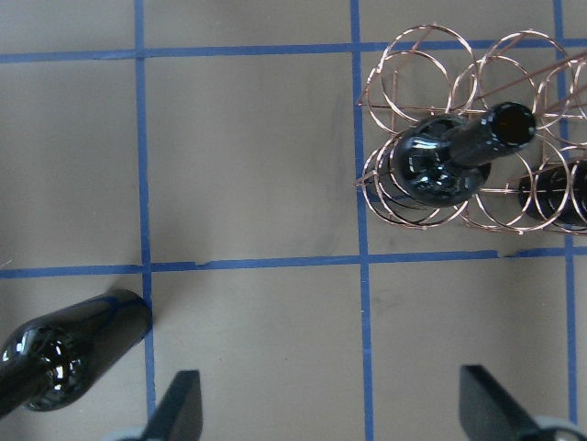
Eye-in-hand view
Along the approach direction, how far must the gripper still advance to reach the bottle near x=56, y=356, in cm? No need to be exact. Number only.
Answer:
15
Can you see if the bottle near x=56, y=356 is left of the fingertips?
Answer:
Yes.
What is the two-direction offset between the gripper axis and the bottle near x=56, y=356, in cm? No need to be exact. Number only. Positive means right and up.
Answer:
-19, -5
